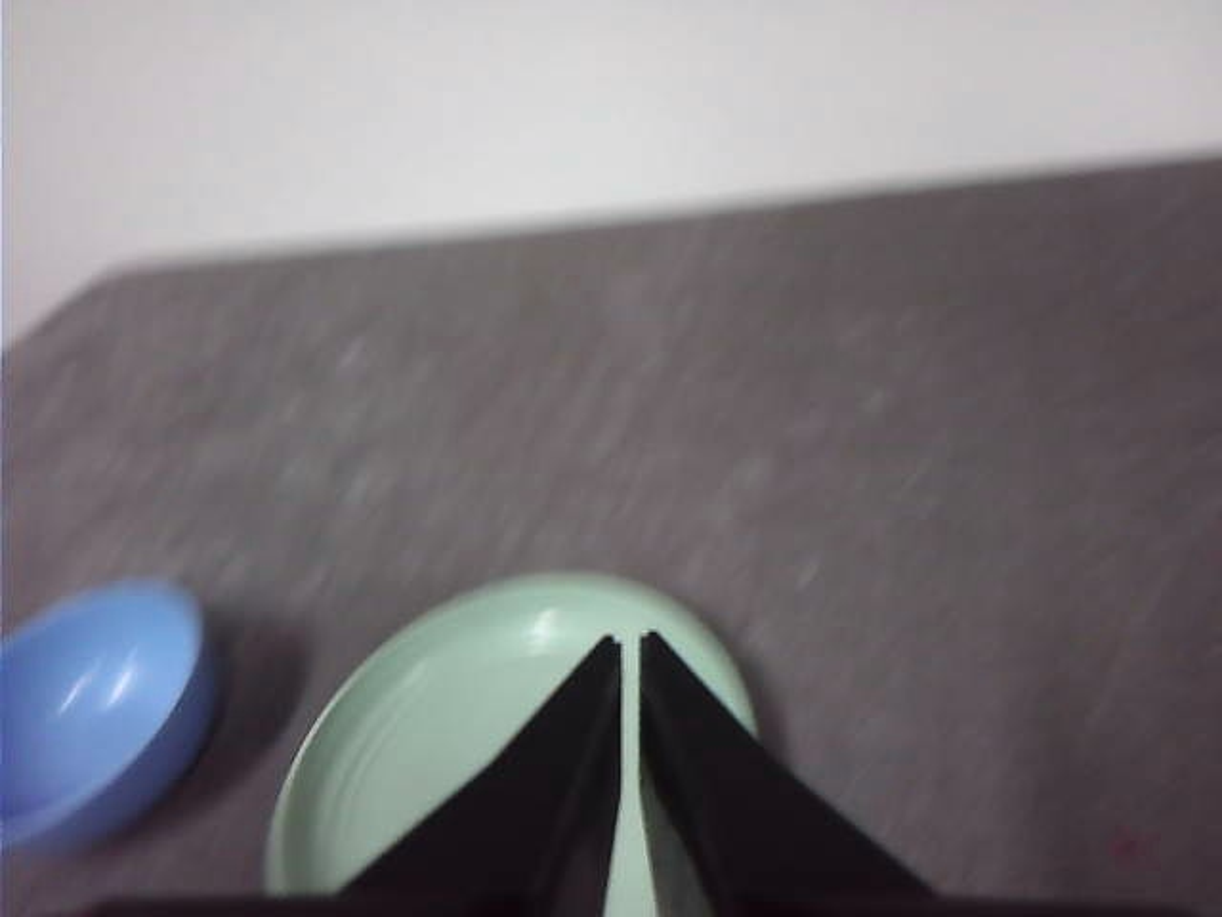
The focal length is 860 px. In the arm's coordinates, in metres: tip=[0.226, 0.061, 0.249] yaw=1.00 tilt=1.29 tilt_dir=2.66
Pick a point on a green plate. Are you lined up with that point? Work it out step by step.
Green plate: at (449, 734)
Where the gripper would land if it went straight down: below the picture
Gap right in the picture ≈ -0.143 m
Gap up in the picture ≈ 0.149 m
Picture right, in the arm's axes = (cos(yaw), sin(yaw)) = (cos(1.00), sin(1.00)) = (0.540, 0.841)
Picture up, in the arm's axes = (-sin(yaw), cos(yaw)) = (-0.841, 0.540)
Move = gap right * picture right + gap up * picture up = -0.143 * (0.540, 0.841) + 0.149 * (-0.841, 0.540) = (-0.203, -0.040) m
Target = tip + move = (0.226, 0.061) + (-0.203, -0.040) = (0.023, 0.021) m
Distance to move = sqrt((-0.203)^2 + (-0.040)^2) = 0.207 m
Lined up (within 0.02 m)? 0.207 >= 0.02, so no
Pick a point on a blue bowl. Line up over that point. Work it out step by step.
Blue bowl: at (96, 709)
Where the gripper would land if it went straight down: below the picture
Gap right in the picture ≈ -0.336 m
Gap up in the picture ≈ 0.186 m
Picture right, in the arm's axes = (cos(yaw), sin(yaw)) = (cos(1.00), sin(1.00)) = (0.540, 0.841)
Picture up, in the arm's axes = (-sin(yaw), cos(yaw)) = (-0.841, 0.540)
Move = gap right * picture right + gap up * picture up = -0.336 * (0.540, 0.841) + 0.186 * (-0.841, 0.540) = (-0.338, -0.182) m
Target = tip + move = (0.226, 0.061) + (-0.338, -0.182) = (-0.112, -0.121) m
Distance to move = sqrt((-0.338)^2 + (-0.182)^2) = 0.384 m
Lined up already (within 0.02 m)? 0.384 >= 0.02, so no
